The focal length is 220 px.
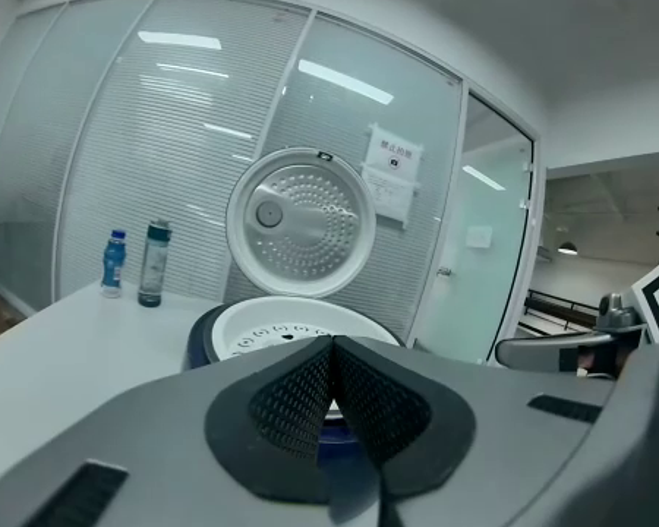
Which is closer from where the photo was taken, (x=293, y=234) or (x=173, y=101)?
(x=293, y=234)

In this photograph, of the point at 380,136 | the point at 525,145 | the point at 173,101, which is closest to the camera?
the point at 173,101

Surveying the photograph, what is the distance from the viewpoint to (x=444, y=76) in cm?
102.8

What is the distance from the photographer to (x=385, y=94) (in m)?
0.990

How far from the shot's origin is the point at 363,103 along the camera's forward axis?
3.213 feet

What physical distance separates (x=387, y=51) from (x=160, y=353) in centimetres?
170.0

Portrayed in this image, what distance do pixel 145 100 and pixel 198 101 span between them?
0.284 m

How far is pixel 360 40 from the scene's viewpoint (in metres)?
0.888

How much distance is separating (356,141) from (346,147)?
67 mm

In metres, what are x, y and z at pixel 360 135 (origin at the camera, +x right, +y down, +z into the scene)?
(0.165, -0.659, 1.018)

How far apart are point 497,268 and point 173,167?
7.355 feet

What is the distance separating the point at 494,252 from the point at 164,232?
82.24 inches

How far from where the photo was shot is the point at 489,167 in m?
1.370

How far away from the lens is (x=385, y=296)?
1243 mm

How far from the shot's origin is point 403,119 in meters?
1.043

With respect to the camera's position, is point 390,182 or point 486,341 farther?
point 486,341

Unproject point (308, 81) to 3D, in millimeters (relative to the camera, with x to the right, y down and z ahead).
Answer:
(-112, -924, 898)

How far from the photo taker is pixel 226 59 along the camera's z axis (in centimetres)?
73.5

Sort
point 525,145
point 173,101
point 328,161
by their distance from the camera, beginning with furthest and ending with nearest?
point 525,145 > point 173,101 > point 328,161

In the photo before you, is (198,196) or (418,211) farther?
(418,211)

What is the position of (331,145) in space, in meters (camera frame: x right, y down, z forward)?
(0.011, -0.585, 1.001)

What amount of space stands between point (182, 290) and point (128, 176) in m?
0.580

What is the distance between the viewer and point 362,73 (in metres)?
0.940
